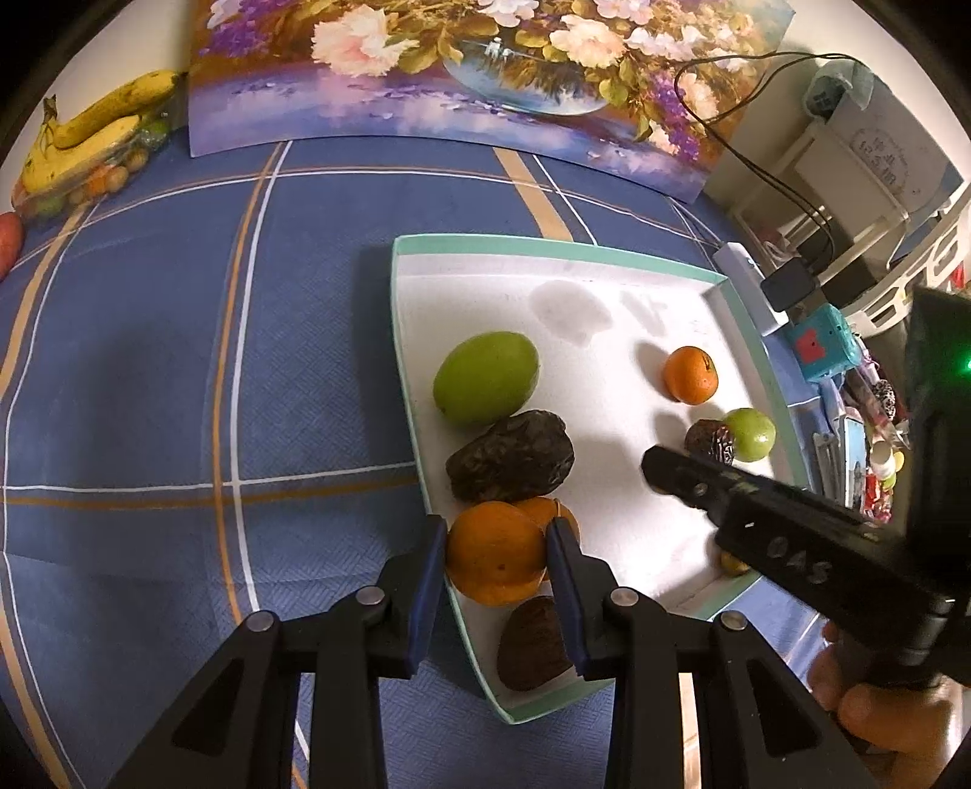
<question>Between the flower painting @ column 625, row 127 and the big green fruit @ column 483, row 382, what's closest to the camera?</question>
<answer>big green fruit</answer>
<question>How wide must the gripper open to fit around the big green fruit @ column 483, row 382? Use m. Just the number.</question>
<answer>0.049</answer>
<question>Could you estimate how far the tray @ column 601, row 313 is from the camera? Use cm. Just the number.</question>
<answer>23.3</answer>
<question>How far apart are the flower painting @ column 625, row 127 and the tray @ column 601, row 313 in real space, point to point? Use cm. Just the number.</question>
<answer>26.0</answer>
